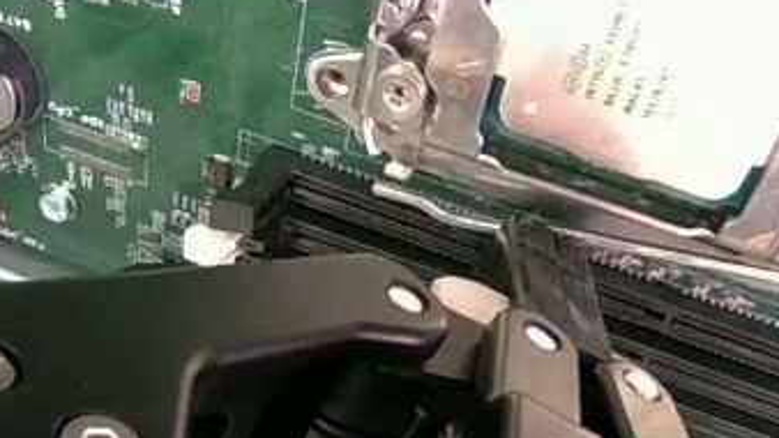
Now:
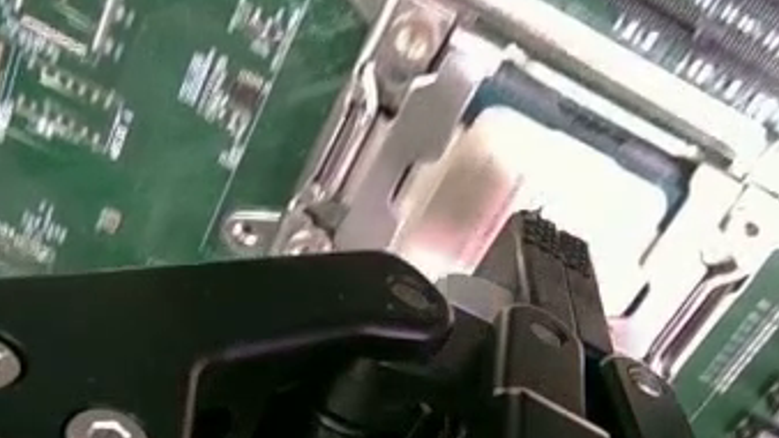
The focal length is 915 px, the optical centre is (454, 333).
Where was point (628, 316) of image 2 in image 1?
out of view
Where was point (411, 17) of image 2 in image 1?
out of view
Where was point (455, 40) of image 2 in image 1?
out of view
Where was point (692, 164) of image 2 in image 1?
out of view
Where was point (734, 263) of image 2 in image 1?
out of view
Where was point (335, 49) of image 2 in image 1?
out of view
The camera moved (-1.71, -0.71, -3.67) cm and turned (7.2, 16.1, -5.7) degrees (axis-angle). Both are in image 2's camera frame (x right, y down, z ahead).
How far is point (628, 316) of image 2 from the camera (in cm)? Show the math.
Match in image 1: out of view, so can't triangulate
Depth by eye ≈ 17.7 cm
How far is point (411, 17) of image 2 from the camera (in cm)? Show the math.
Match in image 1: out of view, so can't triangulate
Depth by eye ≈ 15.4 cm
